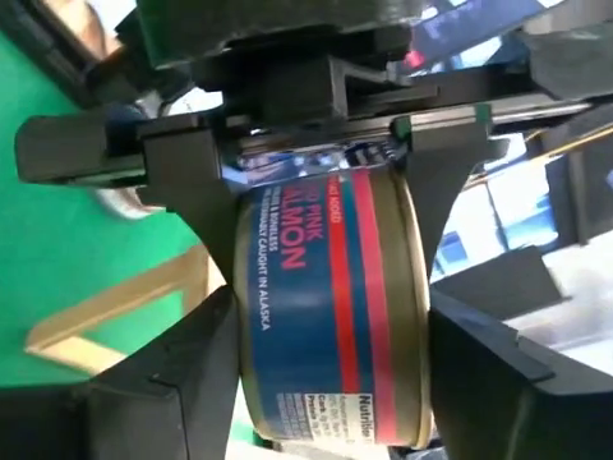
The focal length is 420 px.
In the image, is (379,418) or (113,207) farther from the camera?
(113,207)

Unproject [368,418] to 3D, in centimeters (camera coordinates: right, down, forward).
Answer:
(1.5, 4.6, 10.0)

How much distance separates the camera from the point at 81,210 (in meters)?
0.394

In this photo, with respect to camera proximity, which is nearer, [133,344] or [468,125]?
[468,125]

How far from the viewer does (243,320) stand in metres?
0.097

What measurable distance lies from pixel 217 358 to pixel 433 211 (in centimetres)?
6.5

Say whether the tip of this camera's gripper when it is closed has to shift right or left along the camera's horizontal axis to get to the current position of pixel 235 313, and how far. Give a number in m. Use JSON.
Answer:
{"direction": "left", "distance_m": 0.023}

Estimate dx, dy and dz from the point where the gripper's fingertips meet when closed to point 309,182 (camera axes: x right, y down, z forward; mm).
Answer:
(-6, -32, 4)

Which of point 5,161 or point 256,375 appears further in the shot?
point 5,161

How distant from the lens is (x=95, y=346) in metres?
0.338

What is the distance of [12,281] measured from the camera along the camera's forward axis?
0.302 meters

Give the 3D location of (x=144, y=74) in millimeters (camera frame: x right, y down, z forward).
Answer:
(-162, -155, 408)

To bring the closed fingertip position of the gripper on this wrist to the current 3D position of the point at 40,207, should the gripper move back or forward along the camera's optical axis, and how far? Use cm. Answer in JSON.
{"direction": "forward", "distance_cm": 24.3}

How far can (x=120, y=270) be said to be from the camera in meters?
0.409

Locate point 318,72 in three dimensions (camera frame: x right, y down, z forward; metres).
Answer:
(0.003, -0.036, 0.095)

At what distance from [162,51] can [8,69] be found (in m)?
0.413

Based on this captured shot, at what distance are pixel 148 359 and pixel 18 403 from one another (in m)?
0.032

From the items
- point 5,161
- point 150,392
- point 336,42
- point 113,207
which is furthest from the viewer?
point 113,207

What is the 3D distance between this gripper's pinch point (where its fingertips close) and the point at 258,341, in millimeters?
23

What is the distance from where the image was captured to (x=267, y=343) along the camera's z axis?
3.79 inches

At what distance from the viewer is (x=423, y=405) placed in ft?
0.323

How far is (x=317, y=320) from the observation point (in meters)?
0.095

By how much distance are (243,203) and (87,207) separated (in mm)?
354

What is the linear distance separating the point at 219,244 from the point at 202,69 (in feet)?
0.146

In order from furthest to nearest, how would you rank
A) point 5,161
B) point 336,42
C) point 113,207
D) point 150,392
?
point 113,207
point 5,161
point 336,42
point 150,392

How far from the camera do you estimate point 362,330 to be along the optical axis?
94mm

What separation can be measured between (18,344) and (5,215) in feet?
0.343
